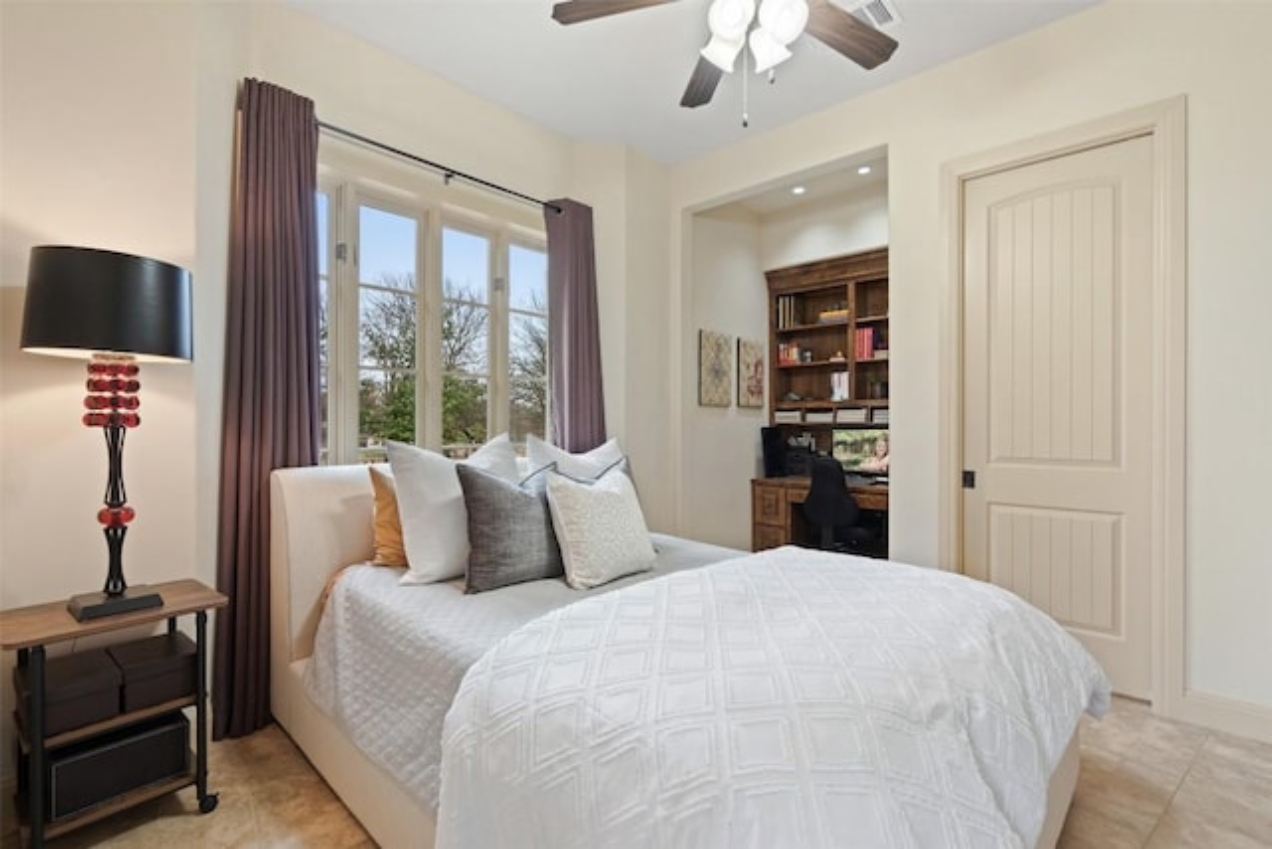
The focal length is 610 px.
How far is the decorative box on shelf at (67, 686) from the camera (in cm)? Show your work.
Endpoints: (16, 703), (121, 681)
Real size ≈ 28.6 cm
Size in the image = √((121 - 16)² + (703 - 681)²) = 107 px
Distance = focal length × real size / size in the image = 610 × 28.6 / 107 = 163.0 cm
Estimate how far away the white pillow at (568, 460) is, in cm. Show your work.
Endpoints: (525, 455), (623, 459)
Real size ≈ 40.0 cm
Size in the image = √((623 - 525)² + (459 - 455)²) = 98 px
Distance = focal length × real size / size in the image = 610 × 40.0 / 98 = 249.0 cm
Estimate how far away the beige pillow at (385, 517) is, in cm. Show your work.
Endpoints: (385, 472), (388, 567)
Real size ≈ 34.5 cm
Size in the image = √((388 - 385)² + (567 - 472)²) = 95 px
Distance = focal length × real size / size in the image = 610 × 34.5 / 95 = 221.5 cm
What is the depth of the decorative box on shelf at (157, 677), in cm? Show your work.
Endpoints: (120, 678), (196, 658)
Real size ≈ 22.5 cm
Size in the image = √((196 - 120)² + (678 - 658)²) = 79 px
Distance = focal length × real size / size in the image = 610 × 22.5 / 79 = 173.7 cm
